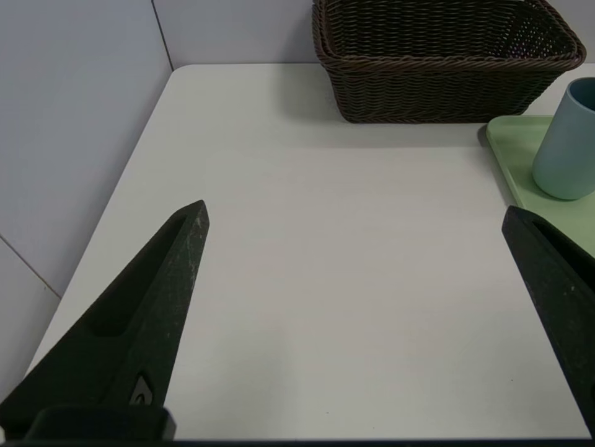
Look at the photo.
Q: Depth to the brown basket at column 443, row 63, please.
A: 40.4 centimetres
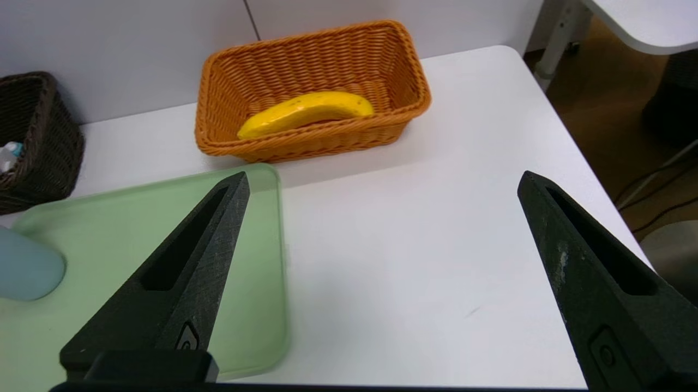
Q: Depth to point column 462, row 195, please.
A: 45.3 centimetres
